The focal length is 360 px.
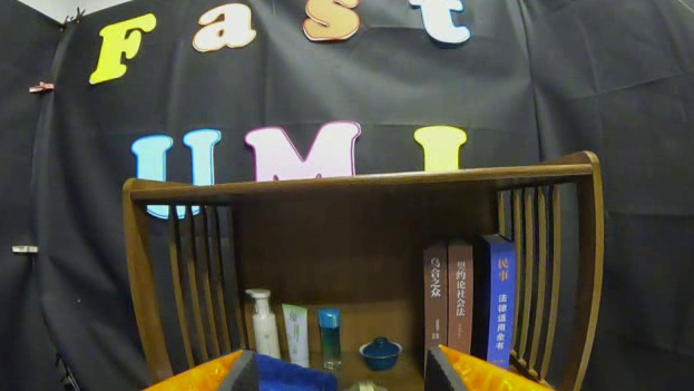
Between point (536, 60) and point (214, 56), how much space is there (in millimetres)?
1159

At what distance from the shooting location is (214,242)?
62.4 cm

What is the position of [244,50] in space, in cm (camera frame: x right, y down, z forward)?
(-35.0, -57.7, 113.7)

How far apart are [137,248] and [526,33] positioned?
1.456 metres

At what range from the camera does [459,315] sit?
20.50 inches

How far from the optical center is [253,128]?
1.105 meters

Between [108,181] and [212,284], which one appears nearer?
[212,284]

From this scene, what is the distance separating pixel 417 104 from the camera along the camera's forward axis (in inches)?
43.73

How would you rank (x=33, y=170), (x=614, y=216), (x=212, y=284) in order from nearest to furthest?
(x=212, y=284), (x=614, y=216), (x=33, y=170)

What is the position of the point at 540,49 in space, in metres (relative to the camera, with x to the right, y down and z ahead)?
(0.718, -0.626, 1.113)

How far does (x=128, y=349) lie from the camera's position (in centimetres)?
104.8

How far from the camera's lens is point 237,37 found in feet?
3.745

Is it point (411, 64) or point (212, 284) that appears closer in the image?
point (212, 284)

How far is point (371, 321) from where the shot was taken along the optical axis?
69.5cm

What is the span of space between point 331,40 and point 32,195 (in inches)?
49.90

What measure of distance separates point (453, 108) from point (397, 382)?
0.927 meters

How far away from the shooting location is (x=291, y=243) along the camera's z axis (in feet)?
2.373

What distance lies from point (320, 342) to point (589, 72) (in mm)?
1149

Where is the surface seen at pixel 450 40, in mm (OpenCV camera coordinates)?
(363, -623, 1135)

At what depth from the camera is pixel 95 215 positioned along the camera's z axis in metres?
1.032

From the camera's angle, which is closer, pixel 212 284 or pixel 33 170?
pixel 212 284

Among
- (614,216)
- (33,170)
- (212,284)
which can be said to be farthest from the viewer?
(33,170)

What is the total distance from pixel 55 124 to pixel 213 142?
2.343 ft
